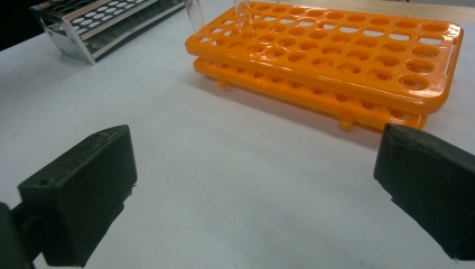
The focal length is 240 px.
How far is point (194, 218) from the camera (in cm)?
18.1
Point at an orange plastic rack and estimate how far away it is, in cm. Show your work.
Pixel: (359, 65)
Endpoints: (189, 52), (450, 81)
Size in pixels = sqrt((450 - 189)**2 + (81 - 52)**2) = 263 px
Physical size ~ 23.2 cm
Depth = focal length * physical size / size in pixels = 240 * 23.2 / 263 = 21.2 cm
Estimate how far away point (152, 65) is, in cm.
34.4
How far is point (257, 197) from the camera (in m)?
0.185
